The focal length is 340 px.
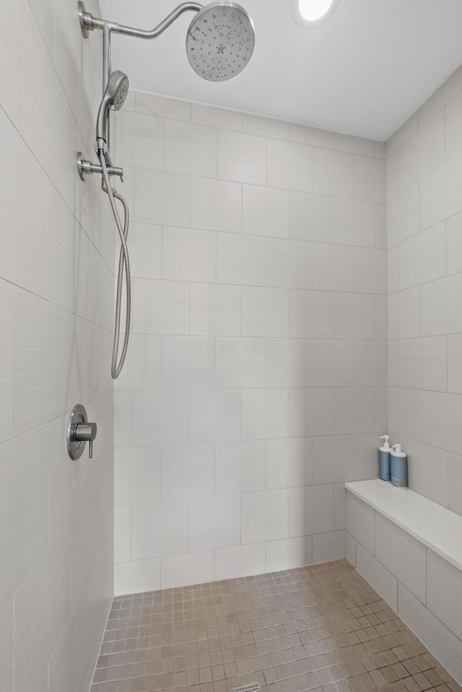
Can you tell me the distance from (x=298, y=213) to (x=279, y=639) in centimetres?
170

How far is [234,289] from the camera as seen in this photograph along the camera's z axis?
1489 mm

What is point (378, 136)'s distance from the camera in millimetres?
1697

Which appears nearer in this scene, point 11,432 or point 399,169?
point 11,432

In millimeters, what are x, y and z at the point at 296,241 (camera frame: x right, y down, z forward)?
(307, -492, 1578)

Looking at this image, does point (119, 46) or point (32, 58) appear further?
point (119, 46)

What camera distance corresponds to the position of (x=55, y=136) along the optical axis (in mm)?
702

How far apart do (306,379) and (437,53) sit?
4.47 ft

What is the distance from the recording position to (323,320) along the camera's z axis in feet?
5.26

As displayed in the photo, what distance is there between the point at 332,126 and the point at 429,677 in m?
2.16

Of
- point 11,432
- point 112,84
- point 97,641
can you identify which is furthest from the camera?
point 97,641

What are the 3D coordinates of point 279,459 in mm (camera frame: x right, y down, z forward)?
(221, 514, 1524)

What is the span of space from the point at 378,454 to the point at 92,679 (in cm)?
140

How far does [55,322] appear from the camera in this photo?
0.71 m

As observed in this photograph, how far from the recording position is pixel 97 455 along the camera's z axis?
109 cm

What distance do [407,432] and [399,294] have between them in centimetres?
66

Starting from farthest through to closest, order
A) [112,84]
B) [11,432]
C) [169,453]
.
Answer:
1. [169,453]
2. [112,84]
3. [11,432]

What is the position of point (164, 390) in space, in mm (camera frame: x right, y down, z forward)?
(-279, 184, 1402)

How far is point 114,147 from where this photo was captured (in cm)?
137

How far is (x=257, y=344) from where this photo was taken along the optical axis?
1.51m

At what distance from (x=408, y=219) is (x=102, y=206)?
135 cm

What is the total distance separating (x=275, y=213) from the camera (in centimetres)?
156

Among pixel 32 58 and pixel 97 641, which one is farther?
pixel 97 641
